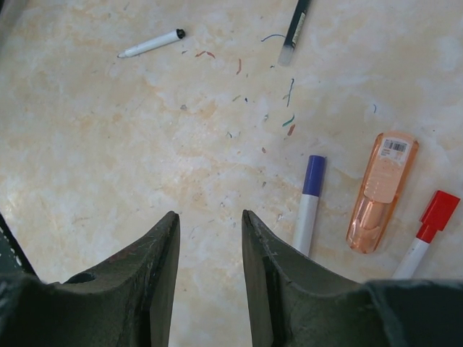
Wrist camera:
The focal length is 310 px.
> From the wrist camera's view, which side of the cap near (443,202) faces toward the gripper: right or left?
left
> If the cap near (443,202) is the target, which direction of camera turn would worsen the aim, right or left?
left
